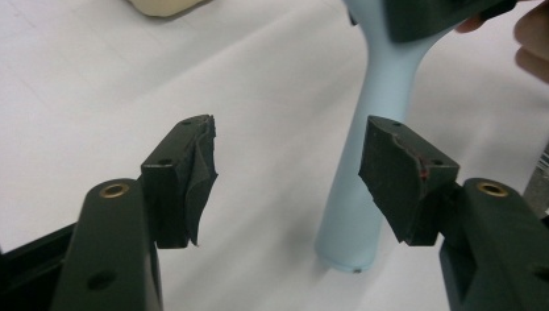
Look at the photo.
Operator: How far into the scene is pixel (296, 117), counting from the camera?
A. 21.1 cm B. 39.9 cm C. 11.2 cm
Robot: A
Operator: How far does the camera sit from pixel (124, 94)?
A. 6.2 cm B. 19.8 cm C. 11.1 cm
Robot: B
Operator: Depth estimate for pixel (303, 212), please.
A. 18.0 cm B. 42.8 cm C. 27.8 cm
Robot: A
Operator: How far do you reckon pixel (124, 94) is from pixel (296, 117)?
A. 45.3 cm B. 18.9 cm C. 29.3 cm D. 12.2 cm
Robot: D
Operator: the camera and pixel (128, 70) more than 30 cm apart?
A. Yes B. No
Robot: B
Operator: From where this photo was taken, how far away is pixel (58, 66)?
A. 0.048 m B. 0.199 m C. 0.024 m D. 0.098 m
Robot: B
